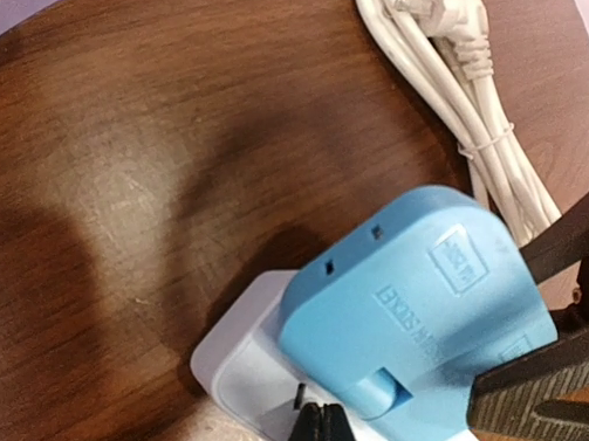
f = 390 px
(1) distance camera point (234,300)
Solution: about 12 cm
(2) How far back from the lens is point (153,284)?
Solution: about 11 cm
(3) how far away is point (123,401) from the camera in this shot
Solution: about 10 cm
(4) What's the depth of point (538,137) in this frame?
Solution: about 23 cm
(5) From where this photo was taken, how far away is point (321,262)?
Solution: about 9 cm
